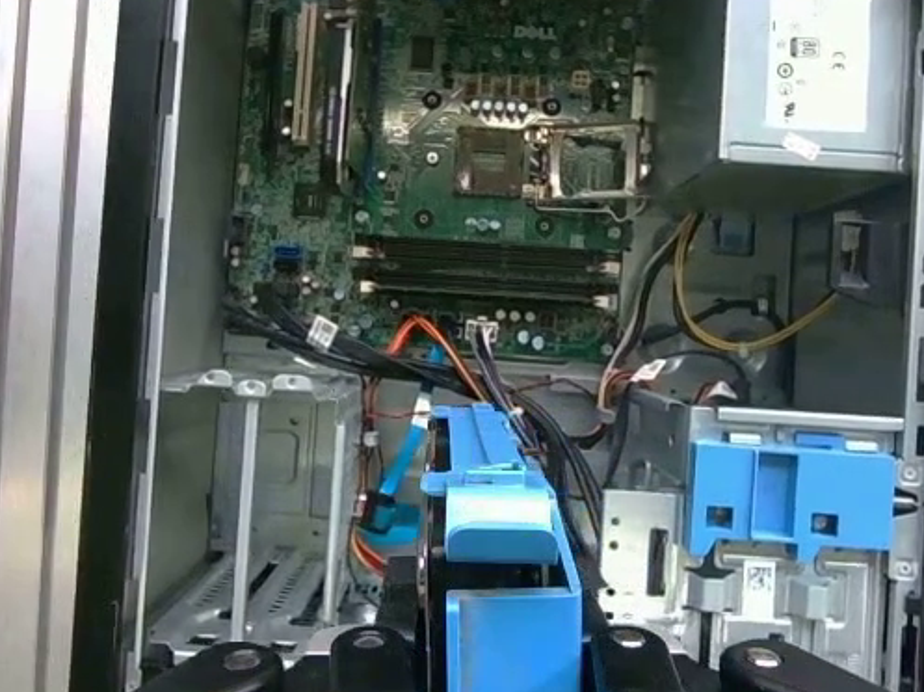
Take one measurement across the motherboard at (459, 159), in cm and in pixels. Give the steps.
Real size ≈ 24.7 cm
Edge pixels: (240, 140), (644, 176)
Apparent size = √((644 - 240)² + (176 - 140)²) = 406 px
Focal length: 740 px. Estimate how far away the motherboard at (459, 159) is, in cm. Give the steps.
Distance = focal length × real size / apparent size = 740 × 24.7 / 406 = 45.0 cm
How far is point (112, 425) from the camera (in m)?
0.303
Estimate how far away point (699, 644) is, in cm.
30.6
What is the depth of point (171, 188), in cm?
30.9
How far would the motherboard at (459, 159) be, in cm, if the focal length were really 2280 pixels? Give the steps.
Distance = focal length × real size / apparent size = 2280 × 24.7 / 406 = 138.7 cm
